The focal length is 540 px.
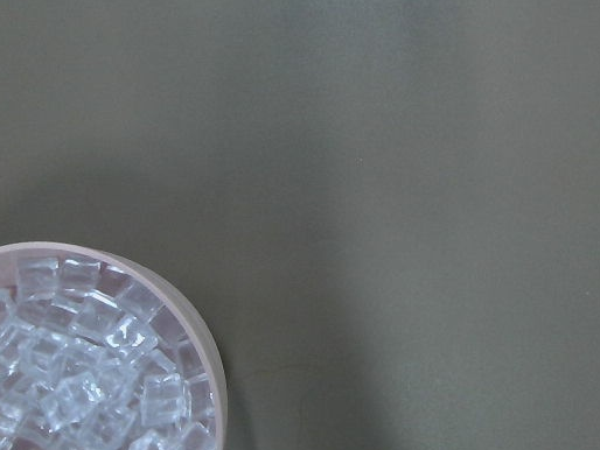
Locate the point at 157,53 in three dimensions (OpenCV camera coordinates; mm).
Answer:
(-102, -123, 386)

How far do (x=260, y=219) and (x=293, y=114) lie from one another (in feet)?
0.253

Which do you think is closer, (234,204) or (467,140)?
(467,140)

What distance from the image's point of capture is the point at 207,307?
390 mm

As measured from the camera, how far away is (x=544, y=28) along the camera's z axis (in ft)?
1.145

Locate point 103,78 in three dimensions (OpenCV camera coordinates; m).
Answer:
(-0.141, -0.106, 0.392)

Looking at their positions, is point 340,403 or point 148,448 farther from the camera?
point 340,403

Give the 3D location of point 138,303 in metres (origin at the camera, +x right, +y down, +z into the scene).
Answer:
(-0.094, 0.046, 0.321)

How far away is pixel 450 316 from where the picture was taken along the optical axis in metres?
0.367

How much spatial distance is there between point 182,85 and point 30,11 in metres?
0.127

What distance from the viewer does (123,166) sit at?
393 millimetres

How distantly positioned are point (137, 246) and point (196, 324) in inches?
4.45

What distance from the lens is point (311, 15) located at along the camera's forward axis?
1.216ft

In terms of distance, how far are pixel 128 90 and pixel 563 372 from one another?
359mm

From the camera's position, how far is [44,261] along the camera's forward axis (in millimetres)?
336

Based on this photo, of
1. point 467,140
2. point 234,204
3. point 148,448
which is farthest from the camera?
point 234,204

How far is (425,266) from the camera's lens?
0.368m

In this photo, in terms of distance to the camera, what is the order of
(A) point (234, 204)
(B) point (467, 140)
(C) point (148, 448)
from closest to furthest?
(C) point (148, 448)
(B) point (467, 140)
(A) point (234, 204)

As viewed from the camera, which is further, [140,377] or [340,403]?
[340,403]

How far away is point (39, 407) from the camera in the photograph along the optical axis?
0.346 meters

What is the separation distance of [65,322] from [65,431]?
66mm

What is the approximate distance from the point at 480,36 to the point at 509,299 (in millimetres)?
179

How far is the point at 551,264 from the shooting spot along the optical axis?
0.356 metres
